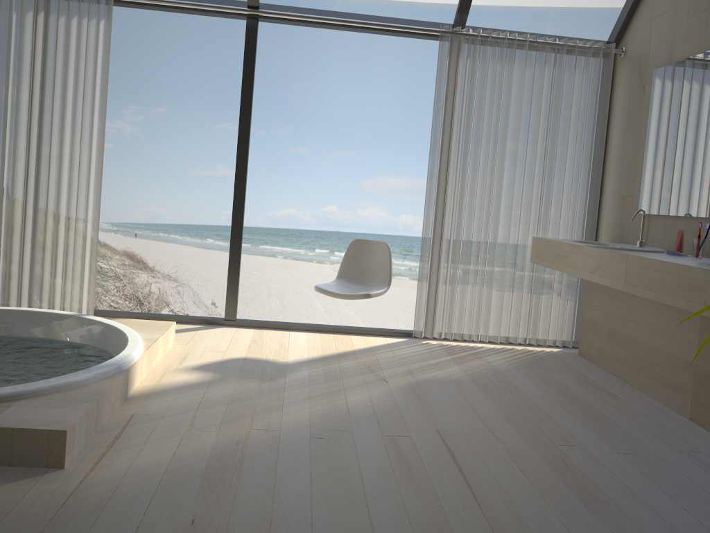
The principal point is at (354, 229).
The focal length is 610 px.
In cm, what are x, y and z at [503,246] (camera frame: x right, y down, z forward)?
(100, 12, 415)

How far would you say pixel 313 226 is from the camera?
14420mm

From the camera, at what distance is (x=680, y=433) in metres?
2.76

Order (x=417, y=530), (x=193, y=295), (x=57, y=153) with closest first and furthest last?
(x=417, y=530), (x=57, y=153), (x=193, y=295)

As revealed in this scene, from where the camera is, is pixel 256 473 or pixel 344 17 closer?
pixel 256 473

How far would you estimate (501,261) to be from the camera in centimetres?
415

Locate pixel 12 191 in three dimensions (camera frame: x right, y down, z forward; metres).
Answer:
(-2.15, -0.24, 3.85)

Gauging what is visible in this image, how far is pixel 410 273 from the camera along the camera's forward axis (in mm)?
14414

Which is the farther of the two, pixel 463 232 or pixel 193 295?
pixel 193 295

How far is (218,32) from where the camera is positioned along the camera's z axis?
13.8 m

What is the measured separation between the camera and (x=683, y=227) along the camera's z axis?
3334 millimetres

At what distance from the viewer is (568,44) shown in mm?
4078

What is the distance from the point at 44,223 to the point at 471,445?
9.89ft

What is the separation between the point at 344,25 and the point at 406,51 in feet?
34.7

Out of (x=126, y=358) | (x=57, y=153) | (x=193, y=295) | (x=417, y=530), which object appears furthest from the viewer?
(x=193, y=295)

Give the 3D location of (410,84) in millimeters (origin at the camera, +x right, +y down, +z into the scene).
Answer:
(1293, -3364, 14222)

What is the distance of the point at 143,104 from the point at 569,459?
1274 cm

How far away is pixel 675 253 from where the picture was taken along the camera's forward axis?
3055mm

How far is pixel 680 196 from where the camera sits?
3342mm

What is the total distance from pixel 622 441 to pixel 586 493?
629 millimetres

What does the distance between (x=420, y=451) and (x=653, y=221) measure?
2.19m

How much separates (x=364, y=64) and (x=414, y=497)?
43.2 feet

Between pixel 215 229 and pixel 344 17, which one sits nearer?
pixel 344 17
